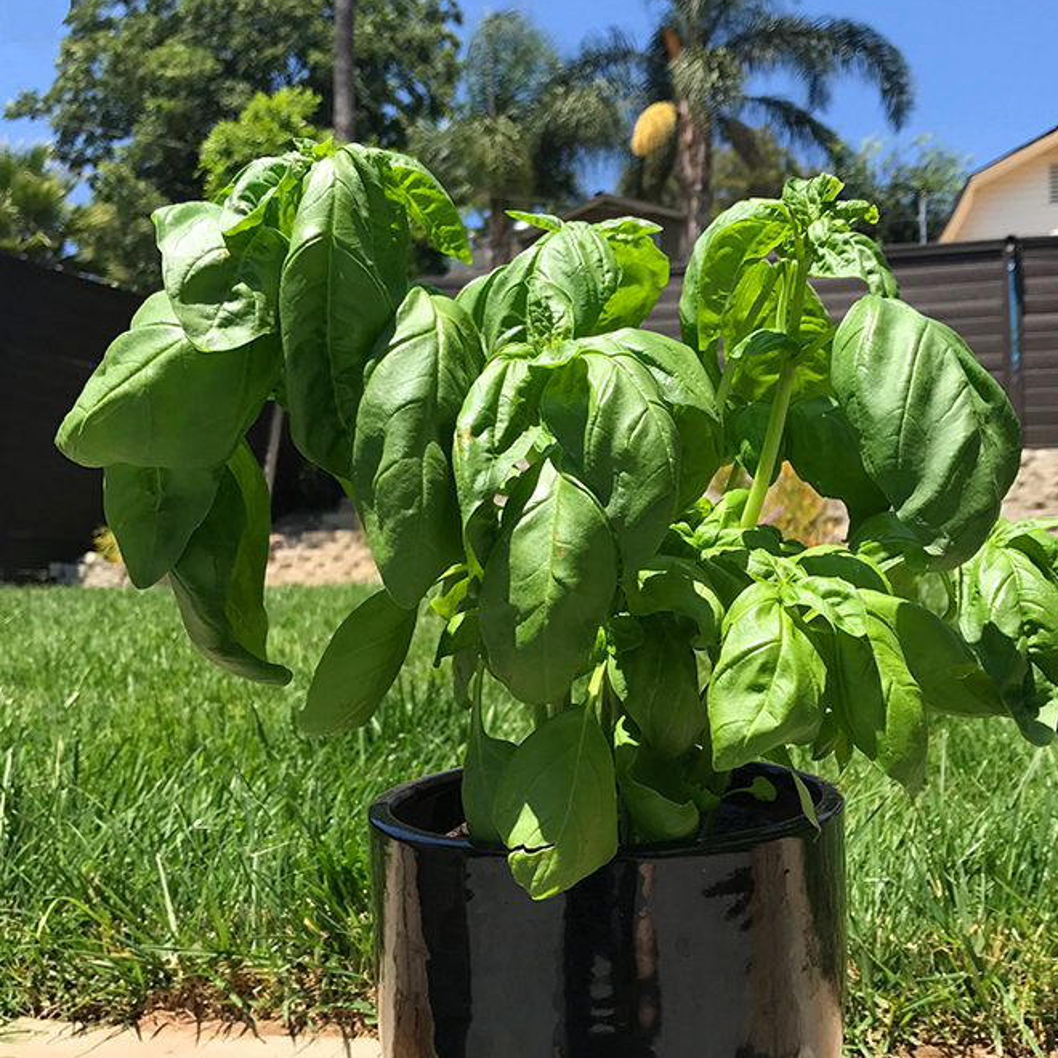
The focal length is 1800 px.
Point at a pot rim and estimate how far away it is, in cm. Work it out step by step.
Location: (632, 848)
Edge pixels: (371, 823), (839, 816)
Size in the image = sqrt((839 - 371)**2 + (823 - 816)**2) = 468 px
Actual size ~ 16.4 cm
Distance from the camera = focal length * actual size / size in the image = 1800 * 16.4 / 468 = 63.1 cm
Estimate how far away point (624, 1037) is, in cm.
59.9
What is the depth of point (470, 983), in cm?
61.0
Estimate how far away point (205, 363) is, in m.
0.562
